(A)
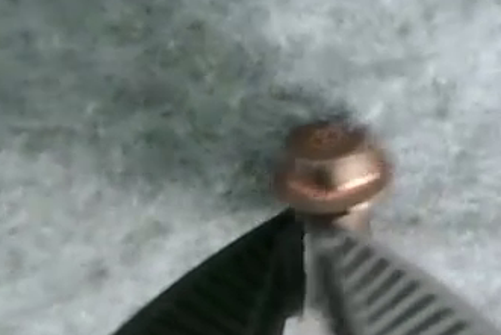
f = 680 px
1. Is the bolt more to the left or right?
right
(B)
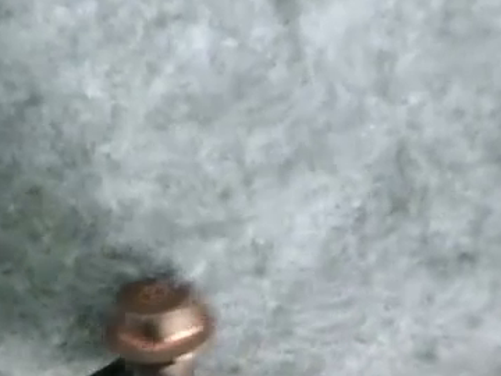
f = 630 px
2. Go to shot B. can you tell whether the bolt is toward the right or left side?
left
